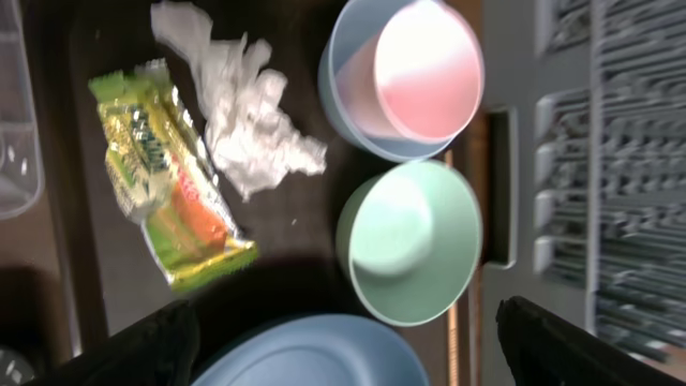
Q: Would a sideways shift to the camera's right take the gripper away from or toward the snack wrapper at (161, 172)?
A: Away from.
Q: With the picture turned half a revolution, where would the white tissue at (258, 146) lie relative to the gripper, left or right?
A: Right.
